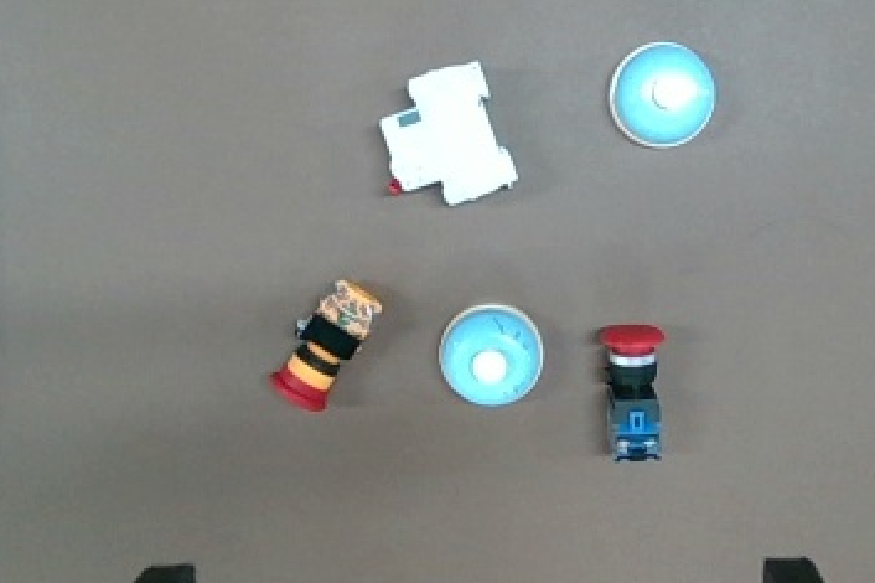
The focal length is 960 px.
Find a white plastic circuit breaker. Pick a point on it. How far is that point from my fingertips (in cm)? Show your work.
Where the fingertips would meet: at (480, 579), depth ≈ 16.4 cm
White plastic circuit breaker: at (442, 140), depth ≈ 55.9 cm
Ahead = object depth - fingertip depth = 55.9 - 16.4 = 39.5 cm
Right of the fingertips ≈ -4.8 cm
Down from the fingertips ≈ -11.2 cm
Straight-line distance = sqrt(ahead^2 + right^2 + down^2) = sqrt(39.5^2 + (-4.8)^2 + (-11.2)^2) = 41.3 cm
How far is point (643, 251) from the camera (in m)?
0.601
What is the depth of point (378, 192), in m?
0.594
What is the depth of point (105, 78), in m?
0.584
